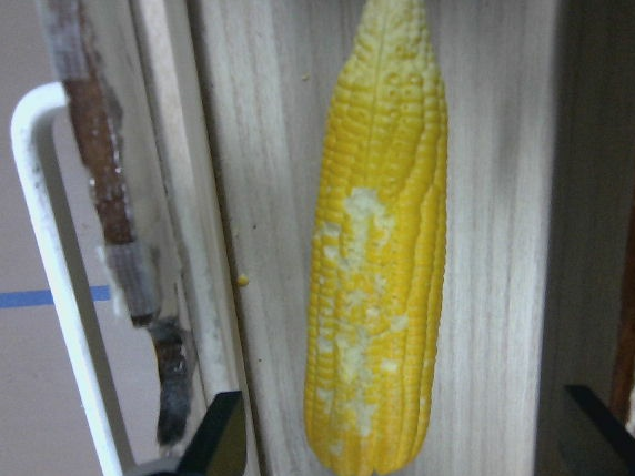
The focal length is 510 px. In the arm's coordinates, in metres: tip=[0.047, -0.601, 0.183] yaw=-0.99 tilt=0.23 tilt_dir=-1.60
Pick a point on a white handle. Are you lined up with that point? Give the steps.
White handle: pixel (38, 108)
Going straight down, the gripper lands at: (384, 369)
Gap right in the image ≈ -0.101 m
Gap up in the image ≈ 0.090 m
Image right, in the arm's axes = (cos(yaw), sin(yaw)) = (cos(-0.99), sin(-0.99)) = (0.549, -0.836)
Image up, in the arm's axes = (-sin(yaw), cos(yaw)) = (0.836, 0.549)
Move = gap right · image right + gap up · image up = -0.101 · (0.549, -0.836) + 0.090 · (0.836, 0.549) = (0.020, 0.134) m
Goal = tip + move = (0.047, -0.601) + (0.020, 0.134) = (0.067, -0.467) m
Length of the move = √(0.020² + 0.134²) = 0.135 m
Lined up (within 0.02 m)? 0.135 ≥ 0.02, so no
